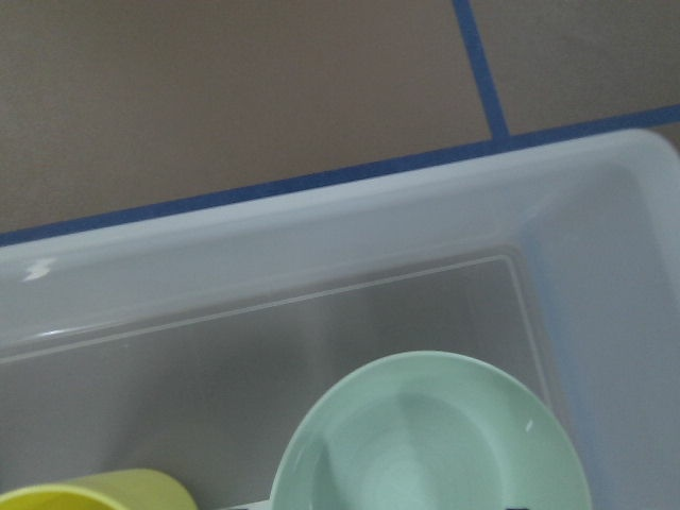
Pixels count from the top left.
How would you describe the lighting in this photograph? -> The lighting is rather dim, leaving the scene muted.
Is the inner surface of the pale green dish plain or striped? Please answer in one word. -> Plain
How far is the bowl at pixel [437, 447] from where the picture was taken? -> roughly 23.3 cm
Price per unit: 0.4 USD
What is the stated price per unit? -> 0.4 USD
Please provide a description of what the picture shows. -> The picture shows a pale green round dish and part of a yellow cup-like object inside a whitish plastic container, which rests on a brown surface marked with blue tape.
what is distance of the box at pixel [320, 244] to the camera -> roughly 19.6 cm
